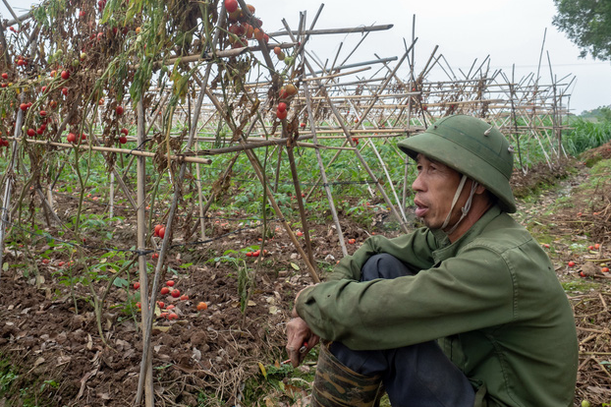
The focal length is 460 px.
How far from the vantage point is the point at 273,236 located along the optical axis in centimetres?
527

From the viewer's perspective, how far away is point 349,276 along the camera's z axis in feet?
7.40

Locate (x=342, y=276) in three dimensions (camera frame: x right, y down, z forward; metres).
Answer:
(0.17, 0.35, 2.23)

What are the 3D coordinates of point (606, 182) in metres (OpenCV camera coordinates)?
(5.86, -0.42, 9.30)

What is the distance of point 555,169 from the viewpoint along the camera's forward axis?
472 inches

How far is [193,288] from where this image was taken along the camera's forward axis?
379 centimetres

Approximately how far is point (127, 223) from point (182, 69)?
3.63m

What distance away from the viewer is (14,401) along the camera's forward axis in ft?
8.58

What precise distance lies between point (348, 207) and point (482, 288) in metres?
5.07

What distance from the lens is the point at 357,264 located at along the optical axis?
228 centimetres

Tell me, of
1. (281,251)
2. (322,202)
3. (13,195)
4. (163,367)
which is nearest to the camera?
(163,367)

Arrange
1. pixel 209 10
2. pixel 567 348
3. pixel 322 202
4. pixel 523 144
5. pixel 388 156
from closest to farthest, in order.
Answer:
pixel 567 348
pixel 209 10
pixel 322 202
pixel 388 156
pixel 523 144

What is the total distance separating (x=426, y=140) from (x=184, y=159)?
3.60 feet

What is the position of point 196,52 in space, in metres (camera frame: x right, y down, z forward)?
(-0.55, -0.77, 2.32)

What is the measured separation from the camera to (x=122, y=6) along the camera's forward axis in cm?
285

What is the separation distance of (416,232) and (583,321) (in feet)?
7.35

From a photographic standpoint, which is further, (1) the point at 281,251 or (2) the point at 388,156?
(2) the point at 388,156

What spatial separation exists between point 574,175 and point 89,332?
1278cm

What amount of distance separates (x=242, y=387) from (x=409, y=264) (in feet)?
4.05

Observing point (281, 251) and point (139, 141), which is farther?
point (281, 251)

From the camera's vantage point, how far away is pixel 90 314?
3239mm

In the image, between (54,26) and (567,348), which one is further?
(54,26)

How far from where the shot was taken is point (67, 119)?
2.97 meters
